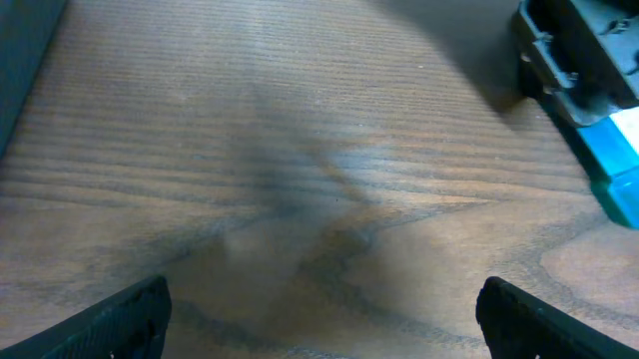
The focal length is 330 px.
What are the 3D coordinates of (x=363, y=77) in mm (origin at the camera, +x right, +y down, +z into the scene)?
(27, -66, 207)

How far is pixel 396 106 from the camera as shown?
0.20m

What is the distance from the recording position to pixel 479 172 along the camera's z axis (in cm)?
19.4

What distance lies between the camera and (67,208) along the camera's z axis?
0.15 m

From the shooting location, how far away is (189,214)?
6.23 inches

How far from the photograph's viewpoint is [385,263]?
0.540 ft

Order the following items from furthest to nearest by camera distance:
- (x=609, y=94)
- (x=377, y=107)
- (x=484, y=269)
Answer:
1. (x=377, y=107)
2. (x=484, y=269)
3. (x=609, y=94)

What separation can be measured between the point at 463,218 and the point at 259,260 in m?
0.11

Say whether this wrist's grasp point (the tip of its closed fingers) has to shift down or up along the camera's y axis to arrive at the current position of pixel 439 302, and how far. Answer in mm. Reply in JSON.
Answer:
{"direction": "down", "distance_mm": 28}

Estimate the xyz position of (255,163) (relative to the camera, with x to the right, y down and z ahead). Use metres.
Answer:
(-0.035, -0.009, 0.173)

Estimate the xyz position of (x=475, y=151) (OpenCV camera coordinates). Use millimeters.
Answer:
(95, -18, 199)

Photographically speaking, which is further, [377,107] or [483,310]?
[377,107]

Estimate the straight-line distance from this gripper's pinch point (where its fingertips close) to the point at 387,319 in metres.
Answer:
0.08

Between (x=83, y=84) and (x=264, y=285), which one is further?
(x=83, y=84)

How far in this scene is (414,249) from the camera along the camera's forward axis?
170 millimetres

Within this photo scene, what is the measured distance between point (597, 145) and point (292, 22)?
20.4cm

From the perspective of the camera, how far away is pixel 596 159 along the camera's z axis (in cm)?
19.2

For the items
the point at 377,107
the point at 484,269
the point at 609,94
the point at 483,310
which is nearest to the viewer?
the point at 483,310

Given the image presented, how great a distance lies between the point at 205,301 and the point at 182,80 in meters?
0.12

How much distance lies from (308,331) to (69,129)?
0.515 ft

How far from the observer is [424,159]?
191 mm

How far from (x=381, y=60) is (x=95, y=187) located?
0.595ft

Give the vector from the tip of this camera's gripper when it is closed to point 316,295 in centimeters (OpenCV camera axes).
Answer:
(-0.2, 2.1, 5.8)

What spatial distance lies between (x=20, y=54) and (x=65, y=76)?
0.02m

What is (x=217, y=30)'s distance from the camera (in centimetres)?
20.3

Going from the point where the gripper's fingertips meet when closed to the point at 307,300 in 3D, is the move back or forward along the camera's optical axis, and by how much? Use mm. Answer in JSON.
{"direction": "forward", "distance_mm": 57}

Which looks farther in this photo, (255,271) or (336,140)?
(336,140)
